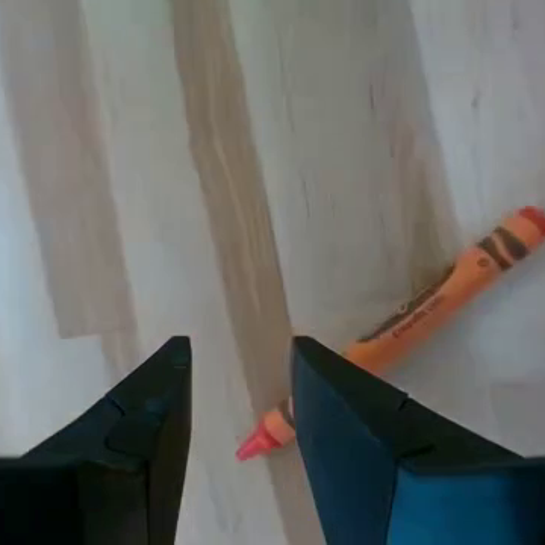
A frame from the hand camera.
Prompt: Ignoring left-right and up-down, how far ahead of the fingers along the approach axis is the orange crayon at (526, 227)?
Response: roughly 0.8 cm

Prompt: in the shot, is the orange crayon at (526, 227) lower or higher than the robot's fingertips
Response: higher

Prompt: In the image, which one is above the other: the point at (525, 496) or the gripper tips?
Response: the gripper tips

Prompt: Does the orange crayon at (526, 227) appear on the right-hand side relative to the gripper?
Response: yes

